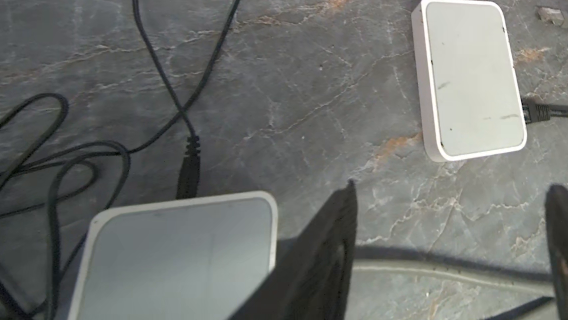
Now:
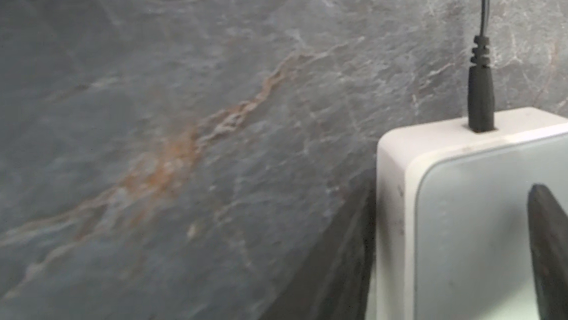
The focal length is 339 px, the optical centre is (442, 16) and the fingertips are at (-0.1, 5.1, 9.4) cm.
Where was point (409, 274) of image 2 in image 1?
[426, 35]
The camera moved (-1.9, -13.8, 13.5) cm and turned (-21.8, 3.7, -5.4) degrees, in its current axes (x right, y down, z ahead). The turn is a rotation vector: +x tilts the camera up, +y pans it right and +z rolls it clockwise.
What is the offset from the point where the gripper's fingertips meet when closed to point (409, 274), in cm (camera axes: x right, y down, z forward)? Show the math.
In image 1: (426, 35)
Lens distortion: small
With the camera's turn undone = (426, 35) rotated by (21.8, -3.7, 5.4) degrees = (407, -101)
Parallax in y = -101 − 274 = -375 px
Pixels from centre = -101 − 16 = -117 px
Depth = (focal length × move down − pixels from centre × move ahead) / parallax = (339 × (-13.8) − (-117) × 13.5) / (-375) = (-4678.2 − (-1579.5)) / (-375) = -3098.7 / (-375) = 8.3 cm
Right of the camera ≈ -0.8 cm
Down from the camera ≈ 5.9 cm
Offset = (right, down, depth) − fingertips = (-0.8, 5.9, 8.3) − (-0.1, 5.1, 9.4) = (-0.7, 0.8, -1.1) cm
Would the fingertips close on that exact spot? yes
